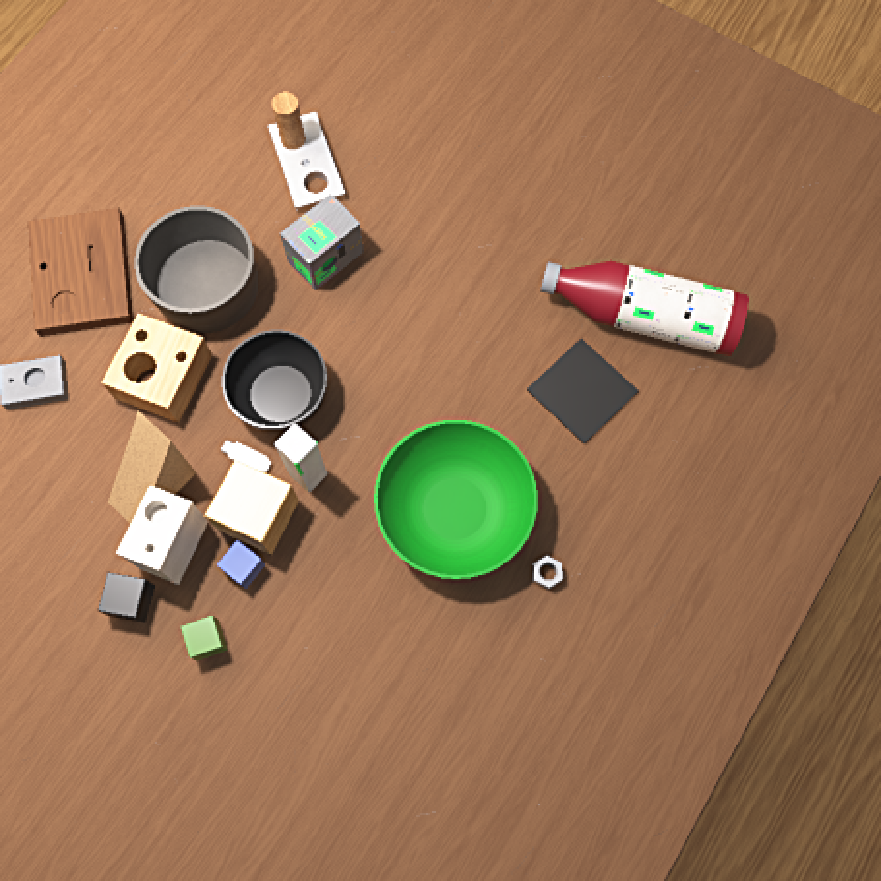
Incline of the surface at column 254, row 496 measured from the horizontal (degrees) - 0°
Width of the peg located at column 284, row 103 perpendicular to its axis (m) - 0.03 m
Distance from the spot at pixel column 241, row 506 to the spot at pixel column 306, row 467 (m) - 0.07 m
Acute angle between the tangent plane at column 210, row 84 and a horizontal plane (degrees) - 0°
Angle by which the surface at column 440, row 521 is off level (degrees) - 0°
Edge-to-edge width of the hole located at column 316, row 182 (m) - 0.03 m
